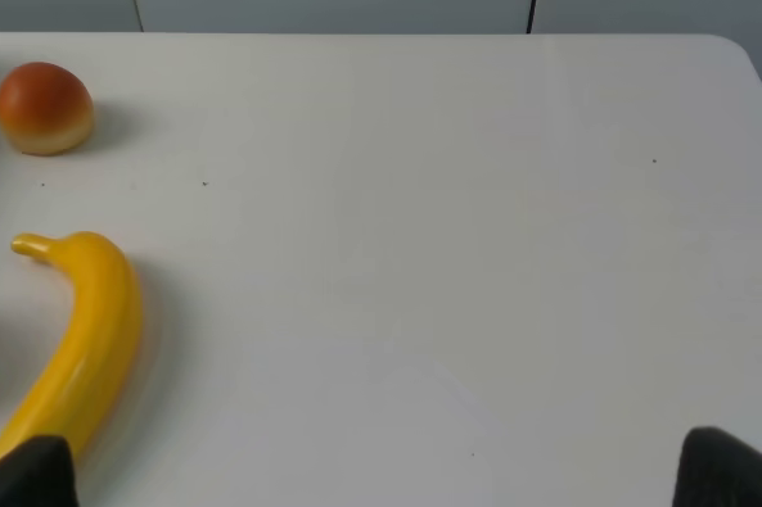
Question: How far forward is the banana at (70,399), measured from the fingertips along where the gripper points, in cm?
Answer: 23 centimeters.

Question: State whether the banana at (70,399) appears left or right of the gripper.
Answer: Left.

